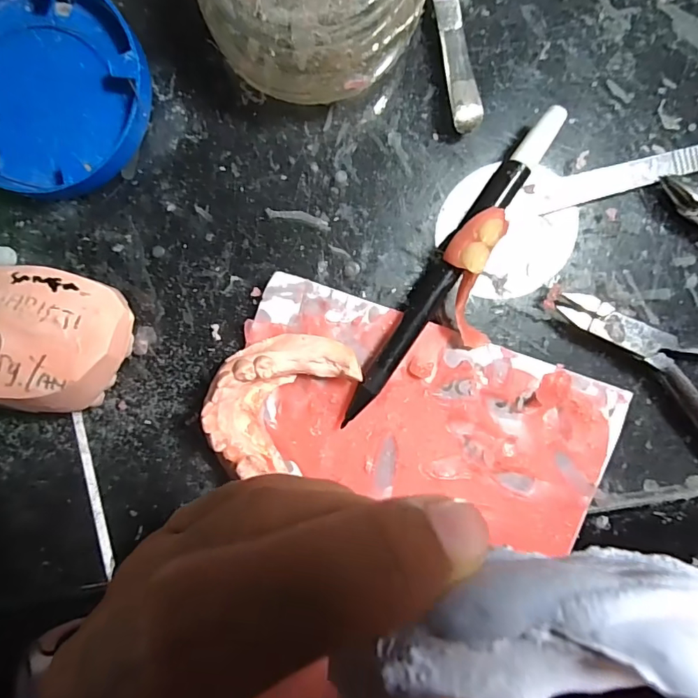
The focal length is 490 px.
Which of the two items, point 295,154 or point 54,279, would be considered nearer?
point 54,279

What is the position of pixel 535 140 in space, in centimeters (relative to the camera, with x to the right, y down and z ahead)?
(6.5, -7.4, 17.7)

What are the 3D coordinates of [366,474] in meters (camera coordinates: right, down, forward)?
(0.006, 0.048, 0.189)

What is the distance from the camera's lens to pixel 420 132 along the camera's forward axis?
7.35 inches

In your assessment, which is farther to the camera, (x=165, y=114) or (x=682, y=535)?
(x=682, y=535)

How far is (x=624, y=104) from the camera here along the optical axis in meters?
0.190

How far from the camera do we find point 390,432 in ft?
0.621

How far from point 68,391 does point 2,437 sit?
5.9 cm

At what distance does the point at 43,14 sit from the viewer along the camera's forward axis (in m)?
0.171

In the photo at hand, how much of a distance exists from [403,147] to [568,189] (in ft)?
0.204

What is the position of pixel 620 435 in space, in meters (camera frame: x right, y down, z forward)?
(0.101, 0.032, 0.195)

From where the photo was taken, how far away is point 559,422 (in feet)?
0.637

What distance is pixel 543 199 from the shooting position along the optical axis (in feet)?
0.609

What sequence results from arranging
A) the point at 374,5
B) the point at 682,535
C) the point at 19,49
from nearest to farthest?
the point at 374,5, the point at 19,49, the point at 682,535

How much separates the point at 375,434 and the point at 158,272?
0.106m

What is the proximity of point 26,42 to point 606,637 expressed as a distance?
0.241m

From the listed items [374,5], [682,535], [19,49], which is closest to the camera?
[374,5]

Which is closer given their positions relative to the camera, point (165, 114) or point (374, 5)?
point (374, 5)

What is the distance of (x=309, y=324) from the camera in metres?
0.185

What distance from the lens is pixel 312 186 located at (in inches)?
7.31

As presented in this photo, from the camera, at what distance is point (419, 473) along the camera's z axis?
190mm

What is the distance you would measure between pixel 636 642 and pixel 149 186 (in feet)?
0.626

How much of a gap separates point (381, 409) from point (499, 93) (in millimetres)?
127
